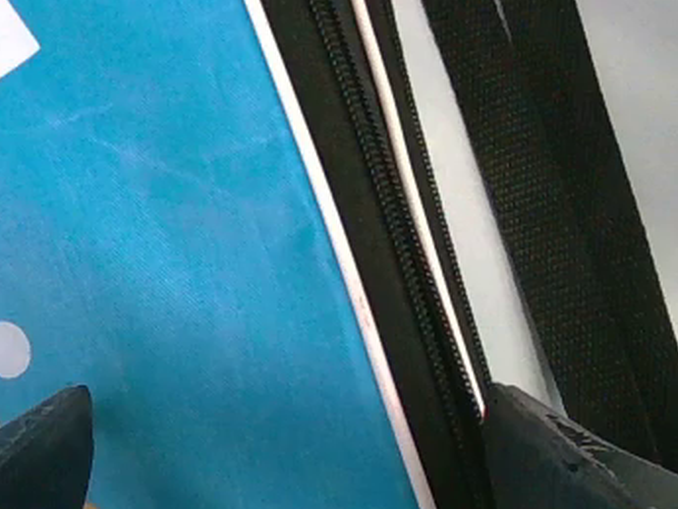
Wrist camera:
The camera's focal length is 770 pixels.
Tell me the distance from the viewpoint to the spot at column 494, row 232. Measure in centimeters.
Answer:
approx. 20.9 centimeters
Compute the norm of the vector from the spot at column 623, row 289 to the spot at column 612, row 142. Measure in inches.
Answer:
approx. 1.6 inches
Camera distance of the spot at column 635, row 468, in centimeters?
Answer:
approx. 10.0 centimeters
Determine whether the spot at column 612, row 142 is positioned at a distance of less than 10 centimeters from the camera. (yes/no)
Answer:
no
